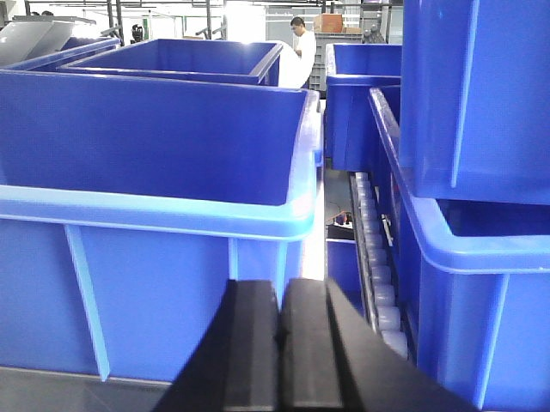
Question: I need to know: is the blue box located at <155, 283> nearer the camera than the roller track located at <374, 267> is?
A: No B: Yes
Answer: B

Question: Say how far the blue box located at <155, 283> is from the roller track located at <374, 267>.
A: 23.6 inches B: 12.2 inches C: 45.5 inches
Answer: B

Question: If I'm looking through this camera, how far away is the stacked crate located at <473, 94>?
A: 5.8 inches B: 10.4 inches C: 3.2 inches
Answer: B

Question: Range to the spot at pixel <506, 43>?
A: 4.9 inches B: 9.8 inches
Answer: B

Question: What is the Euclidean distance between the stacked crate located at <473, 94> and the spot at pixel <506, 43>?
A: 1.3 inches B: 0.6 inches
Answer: A

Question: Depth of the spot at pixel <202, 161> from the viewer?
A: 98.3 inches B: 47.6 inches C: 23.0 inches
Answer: C

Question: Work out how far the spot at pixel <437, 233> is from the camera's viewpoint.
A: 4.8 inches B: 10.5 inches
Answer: B

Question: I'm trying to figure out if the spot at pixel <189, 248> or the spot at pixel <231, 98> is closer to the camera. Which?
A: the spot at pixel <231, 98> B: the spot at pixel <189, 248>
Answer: B

